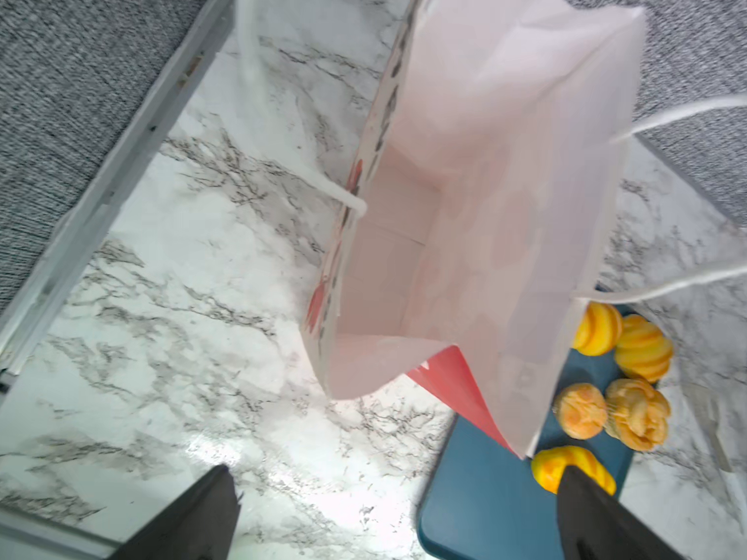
Image up/down needed from the gripper's centerline for the blue tray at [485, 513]: down
the blue tray forward offset from the jaw tips along the gripper's pointing direction: 187 mm
gripper tip distance to the paper bag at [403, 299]: 294 mm
L/R offset from the gripper to the blue tray: right by 120 mm
